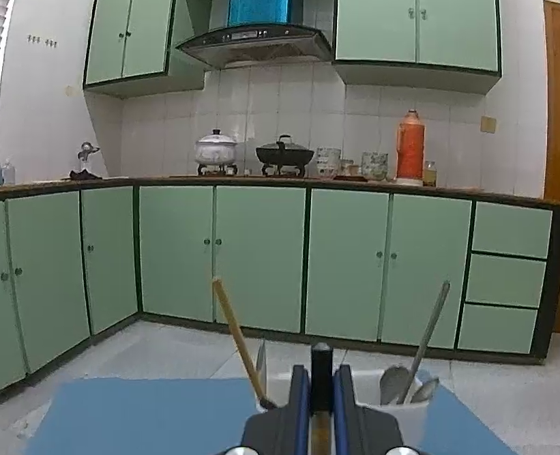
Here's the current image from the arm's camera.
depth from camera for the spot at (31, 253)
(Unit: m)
~1.451 m

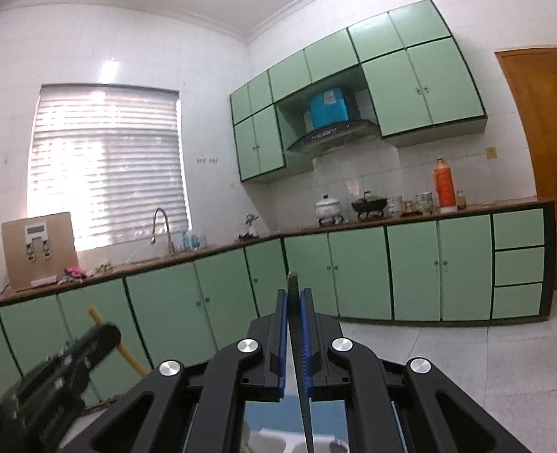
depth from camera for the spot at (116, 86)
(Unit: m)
~1.679 m

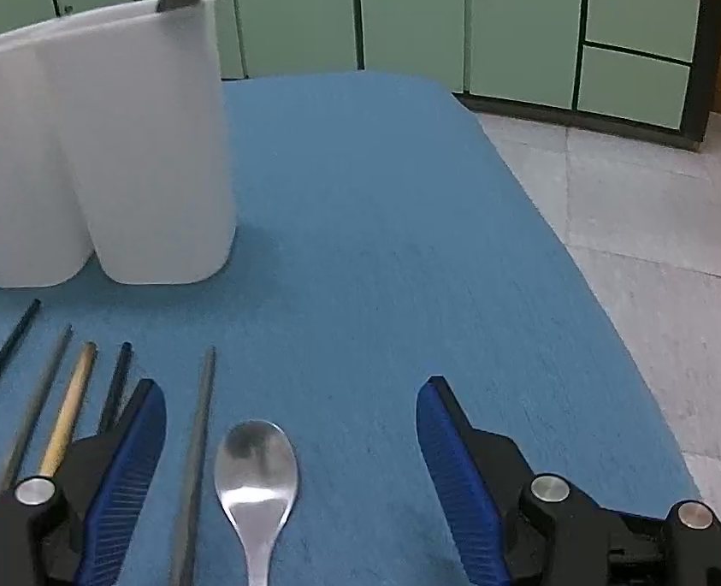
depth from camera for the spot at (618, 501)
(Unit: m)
~0.148 m

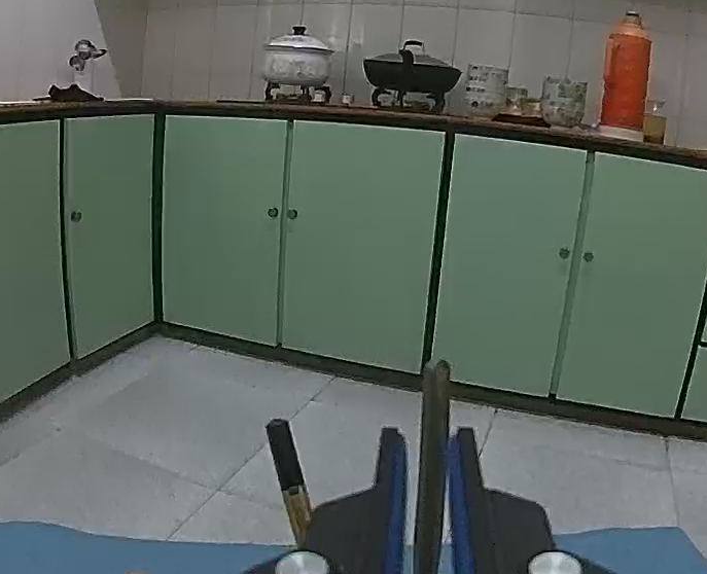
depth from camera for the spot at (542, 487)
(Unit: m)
~1.366 m

